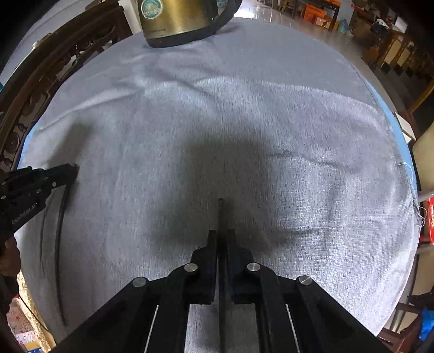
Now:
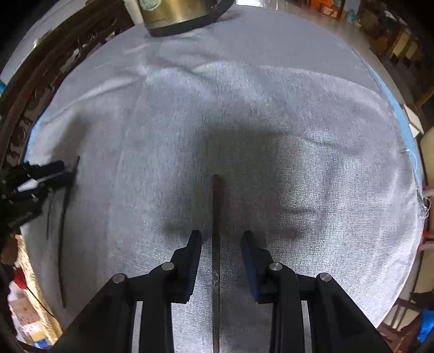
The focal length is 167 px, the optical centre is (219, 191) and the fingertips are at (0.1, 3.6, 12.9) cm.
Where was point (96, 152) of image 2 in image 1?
[92, 166]
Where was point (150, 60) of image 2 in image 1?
[149, 72]
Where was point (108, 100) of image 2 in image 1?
[105, 112]
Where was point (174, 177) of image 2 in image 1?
[177, 199]
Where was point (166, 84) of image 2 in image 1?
[165, 98]
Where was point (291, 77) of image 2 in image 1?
[293, 95]
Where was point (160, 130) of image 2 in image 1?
[160, 148]
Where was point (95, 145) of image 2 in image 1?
[92, 159]
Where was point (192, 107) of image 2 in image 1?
[193, 125]
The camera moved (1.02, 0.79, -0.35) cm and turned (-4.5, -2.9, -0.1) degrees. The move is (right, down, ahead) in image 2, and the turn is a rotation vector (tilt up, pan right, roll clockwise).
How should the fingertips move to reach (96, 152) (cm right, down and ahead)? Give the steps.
In image 1: (92, 166)
Lens distortion: too large to triangulate
Estimated depth ≈ 15.5 cm
Right of the camera ≈ -14.7 cm
Down from the camera ≈ -4.7 cm
Offset = (right, down, depth) − fingertips = (-14.7, -4.7, 15.5) − (0.1, 3.6, 12.9) = (-14.8, -8.3, 2.6) cm
If I closed now, would that point be between the fingertips? no
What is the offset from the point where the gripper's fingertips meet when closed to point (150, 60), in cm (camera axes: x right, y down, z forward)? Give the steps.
In image 1: (149, 72)
Lens distortion: too large to triangulate
Estimated depth ≈ 17.9 cm
Right of the camera ≈ -10.6 cm
Down from the camera ≈ -20.1 cm
Offset = (right, down, depth) − fingertips = (-10.6, -20.1, 17.9) − (0.1, 3.6, 12.9) = (-10.7, -23.7, 5.0) cm
If I closed now, would that point be between the fingertips? no
